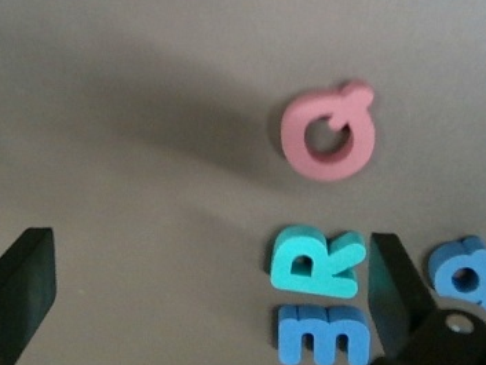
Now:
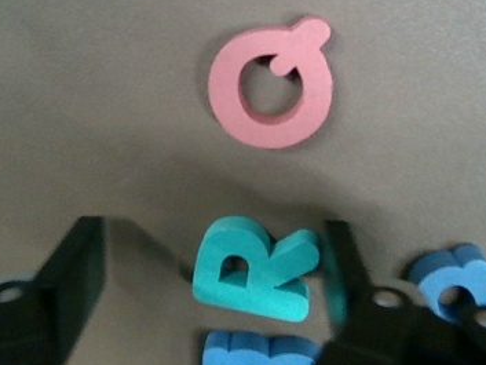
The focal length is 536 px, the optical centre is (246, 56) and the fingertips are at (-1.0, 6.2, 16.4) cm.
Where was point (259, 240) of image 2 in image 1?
[320, 243]
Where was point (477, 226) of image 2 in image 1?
[480, 224]
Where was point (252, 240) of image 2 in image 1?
[315, 244]
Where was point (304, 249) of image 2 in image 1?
[354, 248]
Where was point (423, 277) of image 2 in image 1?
[441, 262]
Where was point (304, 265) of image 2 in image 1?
[354, 259]
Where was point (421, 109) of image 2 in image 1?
[441, 143]
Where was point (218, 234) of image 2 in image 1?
[289, 241]
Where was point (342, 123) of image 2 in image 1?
[380, 156]
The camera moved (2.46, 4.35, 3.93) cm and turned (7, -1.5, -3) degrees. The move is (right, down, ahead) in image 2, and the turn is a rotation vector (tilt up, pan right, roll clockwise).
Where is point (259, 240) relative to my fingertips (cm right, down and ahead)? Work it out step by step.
Same point in image 1: (320, 243)
Lens distortion: small
Corrected for the turn = (320, 243) rotated by (-7, 1.5, 3) degrees = (326, 325)
Disparity in y = 325 − 240 = 85 px
Pixels from centre = 325 − 56 = 269 px
Depth = (focal length × move down − pixels from centre × move ahead) ÷ disparity = (536 × 4.35 − 269 × 3.93) ÷ 85 = (2331.6 − 1057.17) ÷ 85 = 1274.43 ÷ 85 = 15.0 cm
Right of the camera = (x − centre x) × depth ÷ focal length = (259 − 246) × 15.0 ÷ 536 = 0.4 cm
Down from the camera = (y − centre y) × depth ÷ focal length = (240 − 56) × 15.0 ÷ 536 = 5.1 cm
From the fingertips = (right, down, depth) − fingertips = (0.4, 5.1, 15.0) − (-1.0, 6.2, 16.4) = (1.4, -1.1, -1.4) cm
Between the fingers? maybe
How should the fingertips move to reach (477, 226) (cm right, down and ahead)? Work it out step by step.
Same point in image 1: (480, 224)
Lens distortion: small
Corrected for the turn = (480, 224) rotated by (-7, 1.5, 3) degrees = (498, 315)
Disparity in y = 315 − 226 = 89 px
Pixels from centre = 315 − 56 = 259 px
Depth = (focal length × move down − pixels from centre × move ahead) ÷ disparity = (536 × 4.35 − 259 × 3.93) ÷ 89 = (2331.6 − 1017.87) ÷ 89 = 1313.73 ÷ 89 = 14.8 cm
Right of the camera = (x − centre x) × depth ÷ focal length = (477 − 246) × 14.8 ÷ 536 = 6.4 cm
Down from the camera = (y − centre y) × depth ÷ focal length = (226 − 56) × 14.8 ÷ 536 = 4.7 cm
From the fingertips = (right, down, depth) − fingertips = (6.4, 4.7, 14.8) − (-1.0, 6.2, 16.4) = (7.4, -1.5, -1.6) cm
Between the fingers? no
